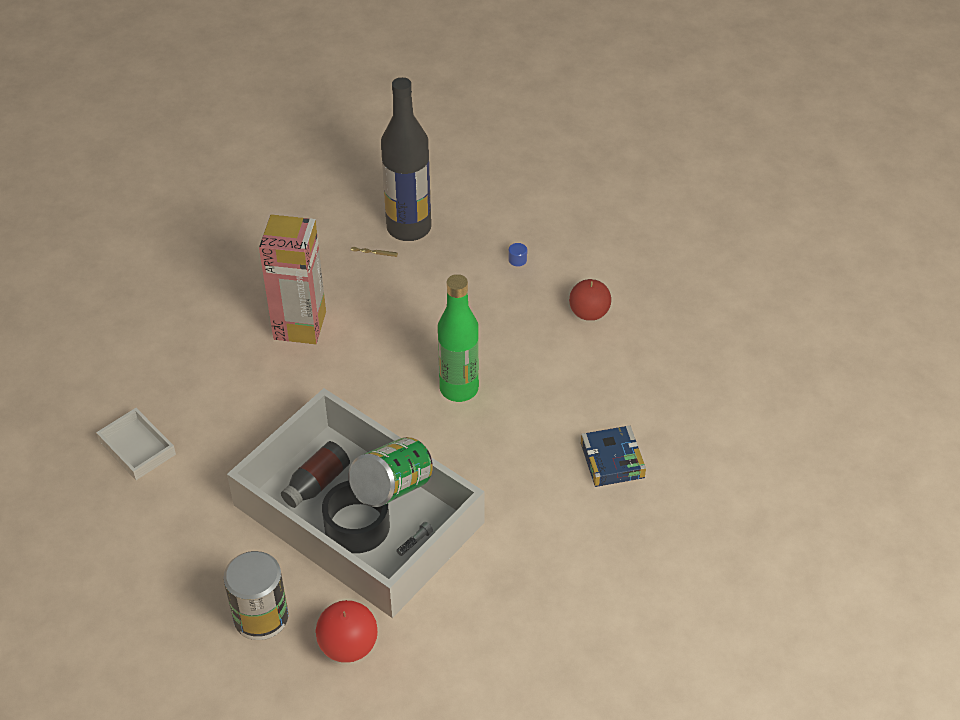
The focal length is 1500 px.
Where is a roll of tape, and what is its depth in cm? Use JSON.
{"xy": [353, 536], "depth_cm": 205.3}
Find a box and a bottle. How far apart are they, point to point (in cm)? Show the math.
Box: pixel (613, 456), depth ≈ 216.7 cm
Bottle: pixel (458, 344), depth ≈ 216.8 cm
Gap in the image plane ≈ 27.7 cm
Depth gap = 216.8 - 216.7 = 0.1 cm
Straight-line distance = √(gap in the image plane² + depth gap²) = √(27.7² + 0.1²) = 27.7 cm
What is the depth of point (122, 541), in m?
2.102
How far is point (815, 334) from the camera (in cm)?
235.7
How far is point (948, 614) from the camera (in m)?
2.023
